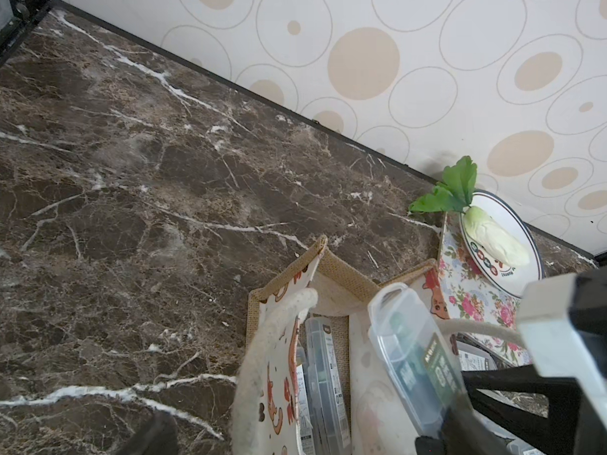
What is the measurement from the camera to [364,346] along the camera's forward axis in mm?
365

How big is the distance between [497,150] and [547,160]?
98mm

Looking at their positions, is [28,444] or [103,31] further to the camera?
[103,31]

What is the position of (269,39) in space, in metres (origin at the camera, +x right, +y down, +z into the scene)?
(-0.048, -0.249, 0.485)

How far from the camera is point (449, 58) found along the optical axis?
48.4 centimetres

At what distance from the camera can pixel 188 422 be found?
0.296 meters

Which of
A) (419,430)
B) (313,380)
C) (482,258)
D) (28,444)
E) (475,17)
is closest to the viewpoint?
(419,430)

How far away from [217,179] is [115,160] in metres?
0.111

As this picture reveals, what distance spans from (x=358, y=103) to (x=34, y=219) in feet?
1.489

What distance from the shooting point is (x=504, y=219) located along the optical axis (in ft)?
2.038

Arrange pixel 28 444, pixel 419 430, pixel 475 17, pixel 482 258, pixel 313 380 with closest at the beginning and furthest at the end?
pixel 419 430 → pixel 28 444 → pixel 313 380 → pixel 475 17 → pixel 482 258

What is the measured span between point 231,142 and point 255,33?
153 mm

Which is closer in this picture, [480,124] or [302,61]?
[302,61]

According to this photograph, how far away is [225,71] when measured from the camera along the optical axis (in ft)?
1.724

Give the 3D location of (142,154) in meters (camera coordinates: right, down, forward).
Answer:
(-0.186, -0.079, 0.394)

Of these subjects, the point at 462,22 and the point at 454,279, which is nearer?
the point at 462,22

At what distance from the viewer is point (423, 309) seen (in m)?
0.202

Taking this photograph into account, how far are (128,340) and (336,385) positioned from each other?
20.4 centimetres

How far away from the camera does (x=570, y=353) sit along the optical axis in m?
0.122

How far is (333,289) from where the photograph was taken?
28.4 cm

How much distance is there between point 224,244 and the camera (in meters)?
0.386

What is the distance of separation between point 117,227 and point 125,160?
0.080 meters

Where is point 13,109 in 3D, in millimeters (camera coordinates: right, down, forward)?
(-298, -113, 353)
